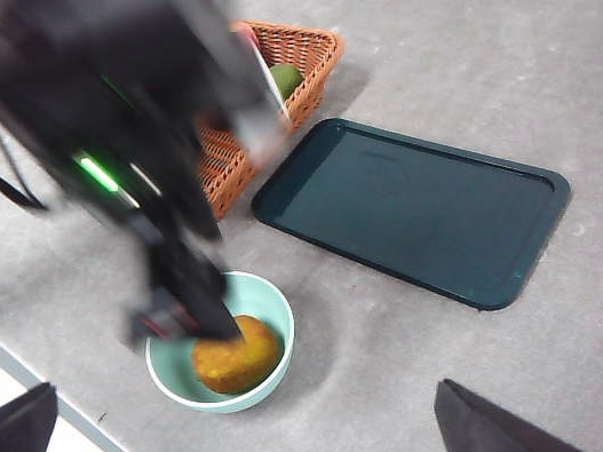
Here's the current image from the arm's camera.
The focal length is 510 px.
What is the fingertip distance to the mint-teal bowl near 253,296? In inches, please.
12.4 inches
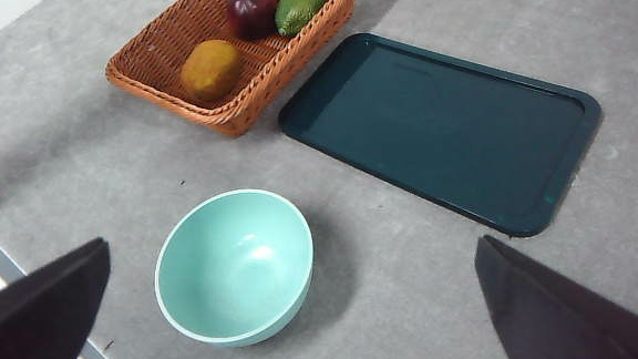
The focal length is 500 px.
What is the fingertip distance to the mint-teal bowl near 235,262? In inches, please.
12.1 inches
